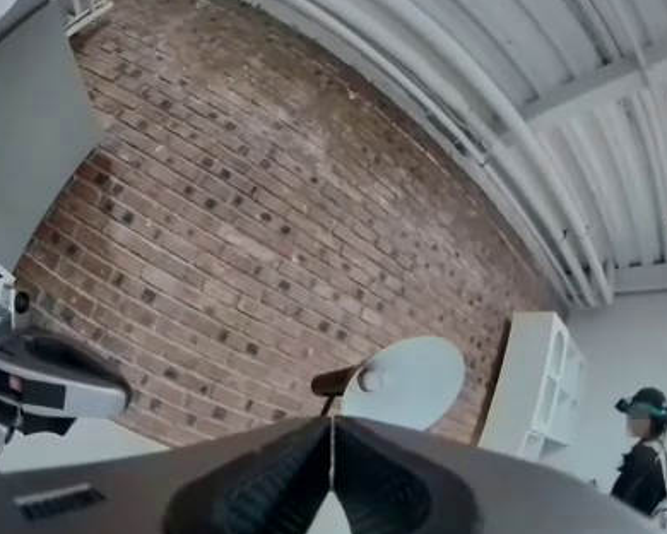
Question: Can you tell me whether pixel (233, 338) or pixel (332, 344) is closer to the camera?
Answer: Pixel (233, 338)

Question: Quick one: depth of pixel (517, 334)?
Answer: Approximately 1299 millimetres

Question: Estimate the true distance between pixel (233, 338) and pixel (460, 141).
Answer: Approximately 1452 millimetres

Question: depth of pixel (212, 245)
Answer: Approximately 788 millimetres

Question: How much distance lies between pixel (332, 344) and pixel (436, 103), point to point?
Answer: Approximately 1294 millimetres

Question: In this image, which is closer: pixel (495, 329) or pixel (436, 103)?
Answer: Pixel (436, 103)

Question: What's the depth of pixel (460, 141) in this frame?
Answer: Approximately 1262 millimetres

